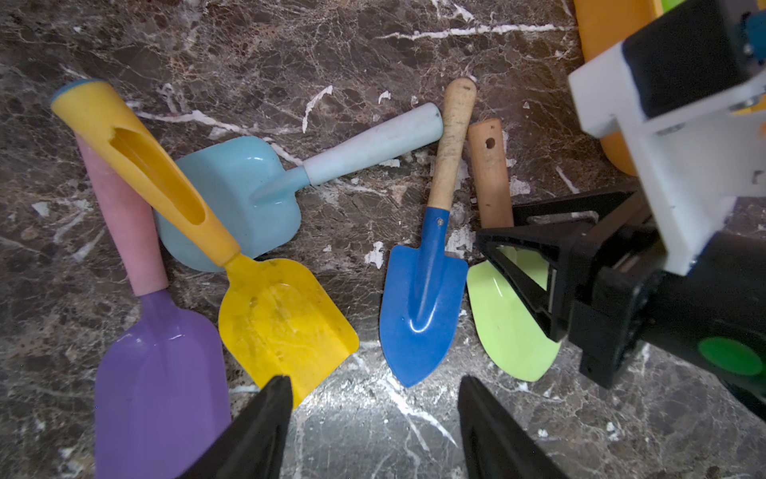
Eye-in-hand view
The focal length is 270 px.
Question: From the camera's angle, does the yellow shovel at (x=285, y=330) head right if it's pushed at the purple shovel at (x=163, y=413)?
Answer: No

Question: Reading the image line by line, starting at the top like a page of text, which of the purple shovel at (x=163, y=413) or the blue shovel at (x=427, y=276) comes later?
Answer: The purple shovel

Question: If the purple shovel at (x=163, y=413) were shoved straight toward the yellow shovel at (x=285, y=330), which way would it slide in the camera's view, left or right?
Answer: Right

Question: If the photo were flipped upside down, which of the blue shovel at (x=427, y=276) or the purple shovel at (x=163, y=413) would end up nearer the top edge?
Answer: The purple shovel

